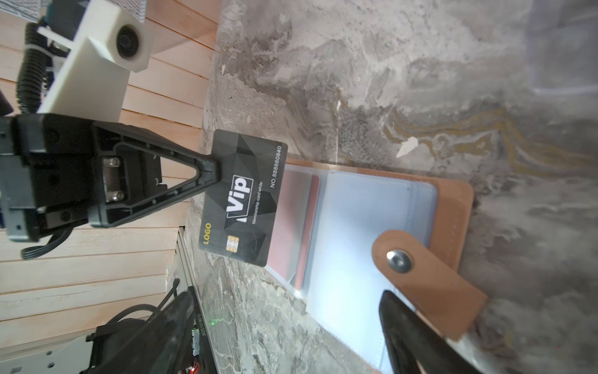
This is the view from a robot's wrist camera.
Tell me whether the jaws would still fall short of the red card at 292,213 once pushed 10 centimetres along their axis. True or false? false
